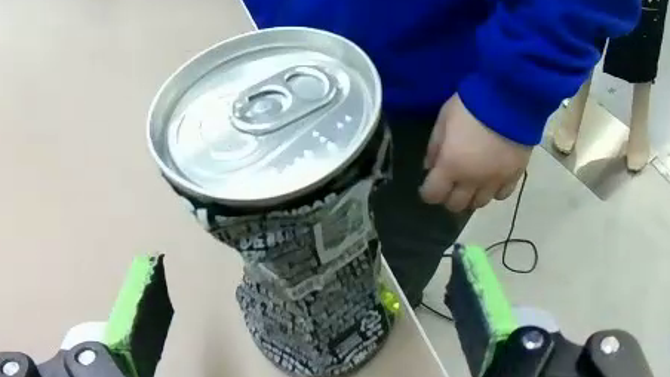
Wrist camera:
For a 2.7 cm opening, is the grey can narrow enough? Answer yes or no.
No
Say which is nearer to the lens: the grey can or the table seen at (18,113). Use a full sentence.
Measured from the camera, the closer of the grey can and the table is the grey can.
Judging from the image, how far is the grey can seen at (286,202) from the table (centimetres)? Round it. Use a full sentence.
The actual distance between the grey can and the table is close to 27 cm.
